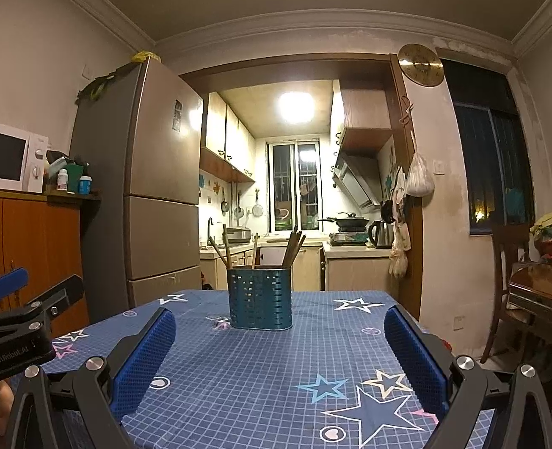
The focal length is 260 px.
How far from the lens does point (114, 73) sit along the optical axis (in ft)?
3.391

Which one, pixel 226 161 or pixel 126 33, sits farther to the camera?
pixel 226 161

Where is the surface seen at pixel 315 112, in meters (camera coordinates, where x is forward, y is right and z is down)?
(2.916, 0.472, -1.343)

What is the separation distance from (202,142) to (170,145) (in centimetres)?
97.5

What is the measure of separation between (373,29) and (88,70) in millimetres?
2010

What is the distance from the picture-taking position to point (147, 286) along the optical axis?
1013 millimetres

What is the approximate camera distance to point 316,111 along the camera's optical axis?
9.484ft

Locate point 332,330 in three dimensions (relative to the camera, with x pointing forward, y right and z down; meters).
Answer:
(0.525, 0.122, 0.229)

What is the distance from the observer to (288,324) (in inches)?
22.16

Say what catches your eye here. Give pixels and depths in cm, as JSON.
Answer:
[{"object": "kitchen ceiling lamp", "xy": [296, 106], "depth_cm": 277.3}]

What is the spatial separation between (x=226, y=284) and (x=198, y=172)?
0.962 metres

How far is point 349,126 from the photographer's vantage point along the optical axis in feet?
5.727

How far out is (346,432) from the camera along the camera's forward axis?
20.5cm

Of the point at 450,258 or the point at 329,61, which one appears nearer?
the point at 450,258

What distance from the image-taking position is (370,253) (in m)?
1.686

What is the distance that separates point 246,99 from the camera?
2570mm

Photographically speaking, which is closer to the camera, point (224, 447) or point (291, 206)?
point (224, 447)

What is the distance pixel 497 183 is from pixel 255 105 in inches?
98.87
